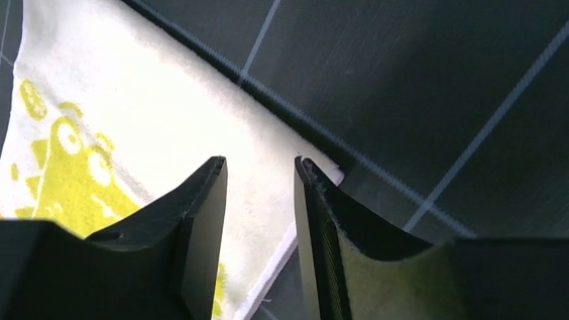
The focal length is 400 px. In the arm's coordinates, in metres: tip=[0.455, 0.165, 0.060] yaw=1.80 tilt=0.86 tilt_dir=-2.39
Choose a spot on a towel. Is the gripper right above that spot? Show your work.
Towel: pixel (119, 111)
Spot straight below the gripper: (305, 145)
Error right in the picture ~ -0.128 m
Error up in the picture ~ 0.006 m
Picture right, in the arm's axes = (cos(yaw), sin(yaw)) = (cos(1.80), sin(1.80)) = (-0.227, 0.974)
Picture up, in the arm's axes = (-sin(yaw), cos(yaw)) = (-0.974, -0.227)
Move = error right * picture right + error up * picture up = -0.128 * (-0.227, 0.974) + 0.006 * (-0.974, -0.227) = (0.023, -0.126) m
Goal = tip + move = (0.455, 0.165) + (0.023, -0.126) = (0.478, 0.039) m
Length of the move = sqrt(0.023**2 + (-0.126)**2) = 0.128 m
Lined up (within 0.02 m)? 0.128 >= 0.02, so no
